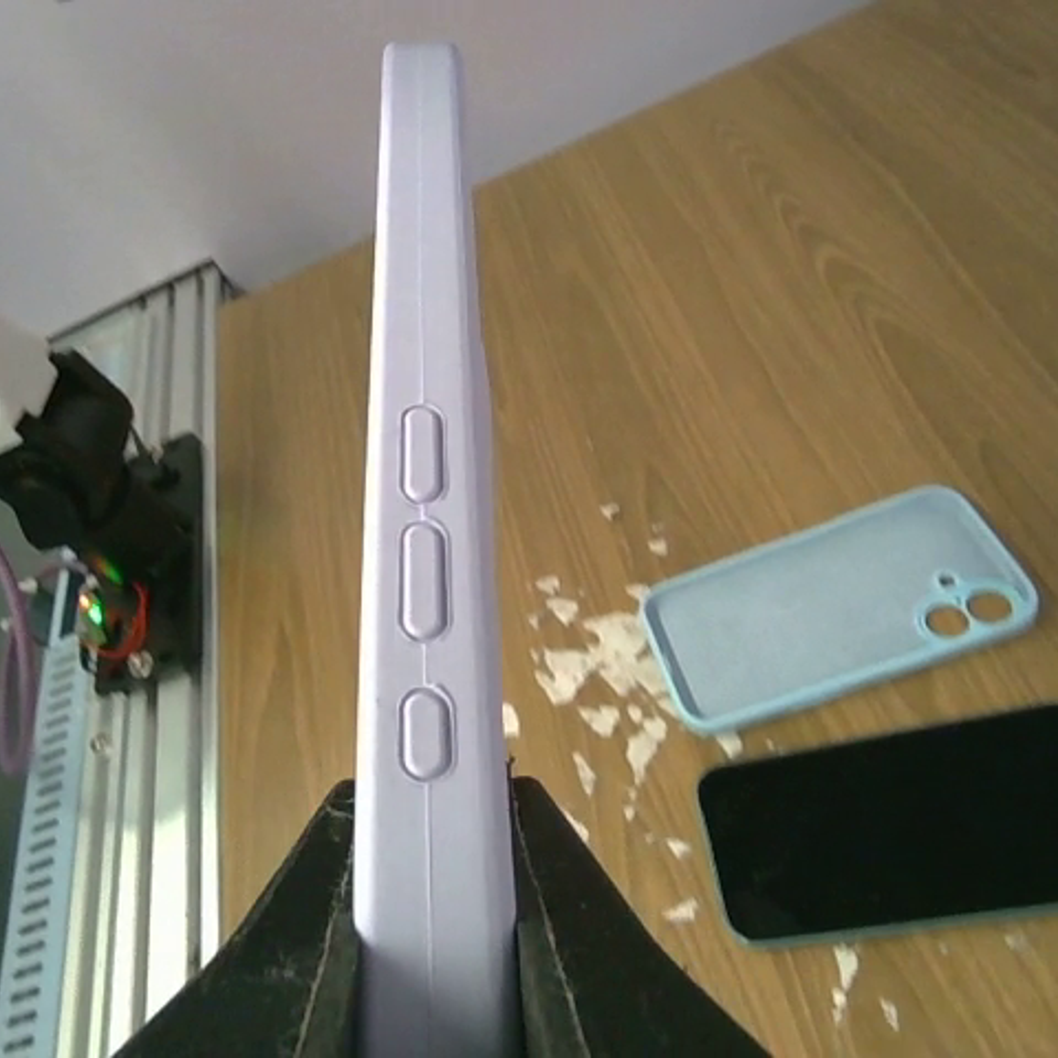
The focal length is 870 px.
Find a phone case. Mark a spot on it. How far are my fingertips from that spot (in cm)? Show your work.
Where the fingertips would meet: at (439, 829), depth ≈ 9.6 cm
Phone case: at (869, 596), depth ≈ 37.4 cm
Forward = object depth − fingertip depth = 37.4 − 9.6 = 27.8 cm
Right of the fingertips ≈ 18.9 cm
Down from the fingertips ≈ -0.5 cm
Straight-line distance = √(forward² + right² + down²) = √(27.8² + 18.9² + (-0.5)²) = 33.6 cm
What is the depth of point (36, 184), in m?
0.683
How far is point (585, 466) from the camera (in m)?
0.479
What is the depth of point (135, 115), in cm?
65.4
